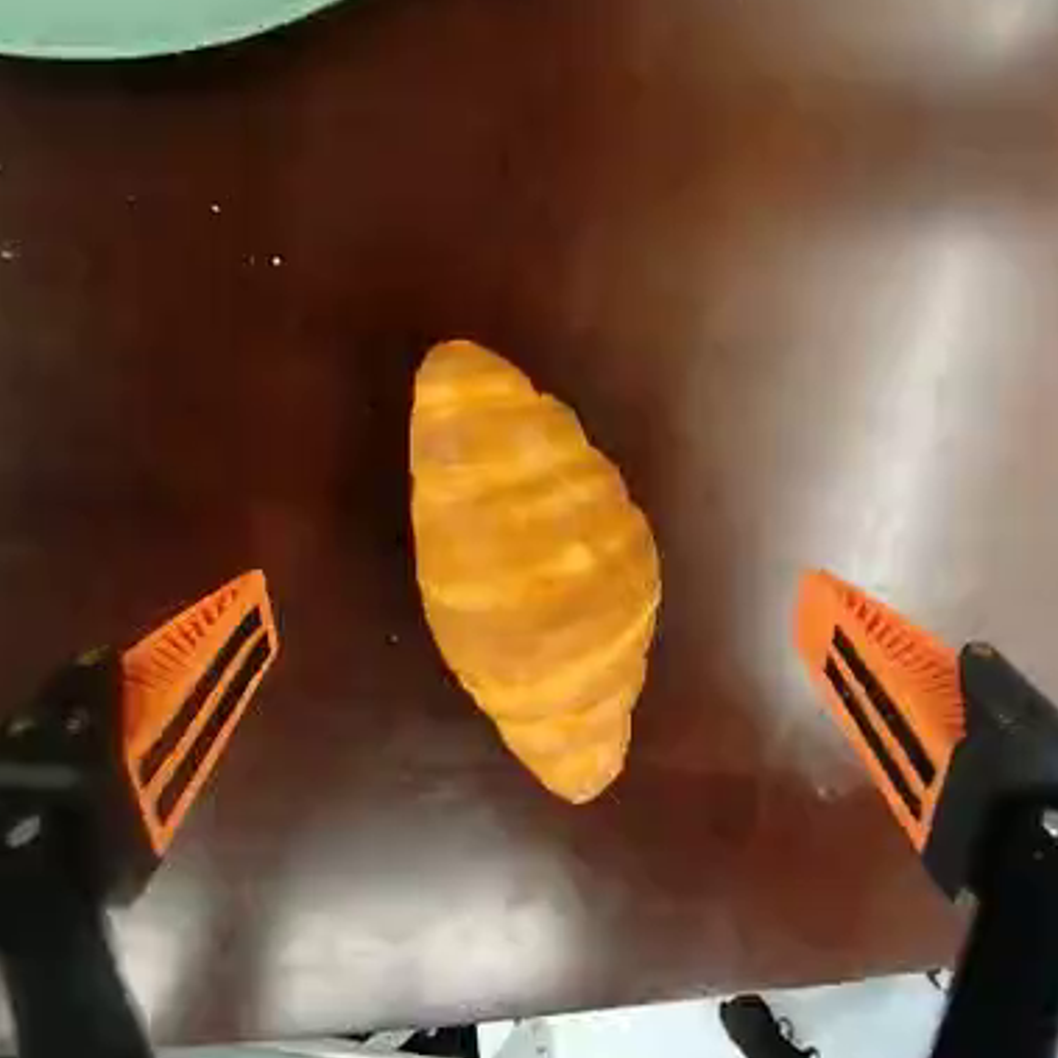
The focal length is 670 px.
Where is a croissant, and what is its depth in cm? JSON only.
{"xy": [537, 551], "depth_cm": 17.0}
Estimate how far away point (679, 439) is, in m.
0.217
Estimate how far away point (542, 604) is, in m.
0.170
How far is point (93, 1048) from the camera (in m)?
0.077
